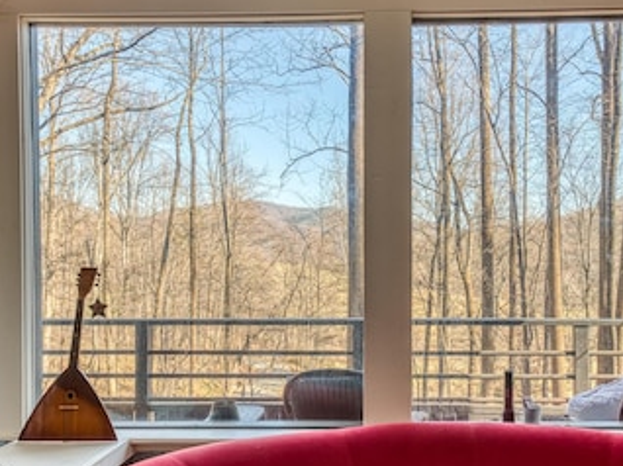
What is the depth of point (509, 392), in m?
2.258
